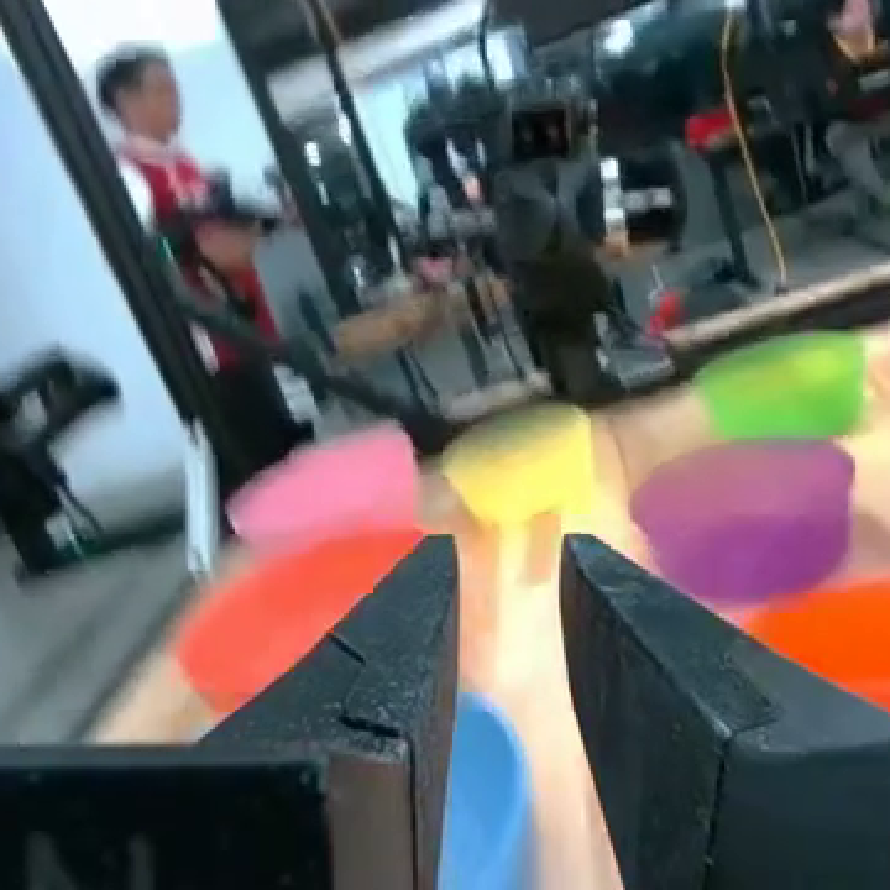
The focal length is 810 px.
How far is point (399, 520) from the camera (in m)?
0.586
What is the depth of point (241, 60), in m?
3.103
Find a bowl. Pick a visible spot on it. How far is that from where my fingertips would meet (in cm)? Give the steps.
Where the fingertips would meet: at (524, 587), depth ≈ 10.9 cm
Bowl: at (735, 545), depth ≈ 40.4 cm
Ahead = object depth − fingertip depth = 40.4 − 10.9 = 29.5 cm
Right of the fingertips ≈ 13.5 cm
Down from the fingertips ≈ 2.9 cm
Distance = √(ahead² + right² + down²) = √(29.5² + 13.5² + 2.9²) = 32.6 cm
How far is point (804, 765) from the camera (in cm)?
5.4
